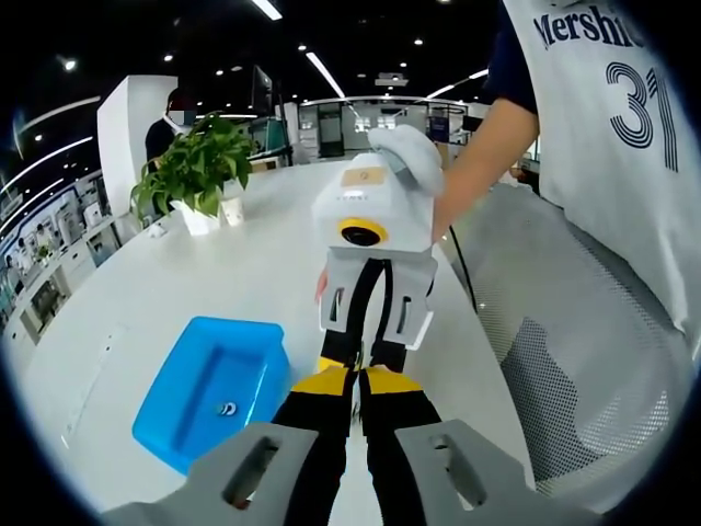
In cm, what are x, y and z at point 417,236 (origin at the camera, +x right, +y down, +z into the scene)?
(3.9, -1.7, 13.4)

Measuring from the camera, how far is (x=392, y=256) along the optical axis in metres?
0.165

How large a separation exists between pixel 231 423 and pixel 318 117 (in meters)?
5.887

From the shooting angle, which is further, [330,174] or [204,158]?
[330,174]

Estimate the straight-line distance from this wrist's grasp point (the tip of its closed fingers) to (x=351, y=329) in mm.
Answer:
50

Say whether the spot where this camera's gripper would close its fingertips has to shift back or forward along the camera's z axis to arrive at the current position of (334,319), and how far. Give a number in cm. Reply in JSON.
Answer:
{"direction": "forward", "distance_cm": 5.6}

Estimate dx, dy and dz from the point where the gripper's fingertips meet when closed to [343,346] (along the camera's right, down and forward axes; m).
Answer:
(-0.011, 0.002, 0.046)

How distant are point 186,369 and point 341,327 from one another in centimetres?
18.7

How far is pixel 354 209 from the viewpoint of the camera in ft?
0.389

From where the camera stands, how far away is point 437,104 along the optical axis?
4.396m

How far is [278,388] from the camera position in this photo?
0.193 m

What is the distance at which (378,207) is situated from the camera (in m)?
0.116

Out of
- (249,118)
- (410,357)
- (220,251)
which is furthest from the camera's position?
(249,118)

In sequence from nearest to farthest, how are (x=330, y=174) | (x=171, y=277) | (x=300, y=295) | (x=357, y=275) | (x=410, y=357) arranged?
(x=357, y=275), (x=410, y=357), (x=300, y=295), (x=171, y=277), (x=330, y=174)

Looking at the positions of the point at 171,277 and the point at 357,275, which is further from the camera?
the point at 171,277

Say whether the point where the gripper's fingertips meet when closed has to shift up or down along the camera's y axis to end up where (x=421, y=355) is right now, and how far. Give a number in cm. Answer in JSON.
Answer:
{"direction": "down", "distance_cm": 4.0}

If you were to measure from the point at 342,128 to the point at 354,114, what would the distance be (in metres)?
0.470

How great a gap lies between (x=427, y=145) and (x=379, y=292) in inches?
9.20

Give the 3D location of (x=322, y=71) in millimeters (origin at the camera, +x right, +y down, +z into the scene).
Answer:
(-615, -3855, 3399)

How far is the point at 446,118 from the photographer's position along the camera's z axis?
448.6cm

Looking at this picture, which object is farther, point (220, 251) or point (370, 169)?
point (220, 251)

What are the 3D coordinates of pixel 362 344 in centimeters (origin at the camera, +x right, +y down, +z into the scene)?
(0.7, 6.3, 17.3)

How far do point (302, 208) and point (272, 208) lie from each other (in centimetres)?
11.9

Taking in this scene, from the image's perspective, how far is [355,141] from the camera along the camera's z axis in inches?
194.80

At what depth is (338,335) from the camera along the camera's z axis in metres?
0.166

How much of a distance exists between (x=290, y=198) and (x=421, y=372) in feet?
2.407

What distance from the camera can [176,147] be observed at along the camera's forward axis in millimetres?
436
